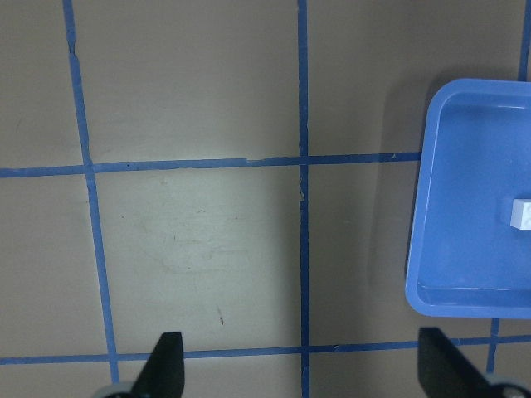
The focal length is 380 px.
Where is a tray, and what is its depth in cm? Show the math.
Pixel: (440, 249)
Edge pixels: (467, 79), (467, 317)
Size in pixels = 317 - 79 = 238 px
True size ≈ 26.7 cm
Distance from the camera = focal length · true size / size in pixels = 380 · 26.7 / 238 = 42.6 cm
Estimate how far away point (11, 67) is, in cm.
41.0
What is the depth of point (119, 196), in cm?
44.2
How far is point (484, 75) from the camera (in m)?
0.421
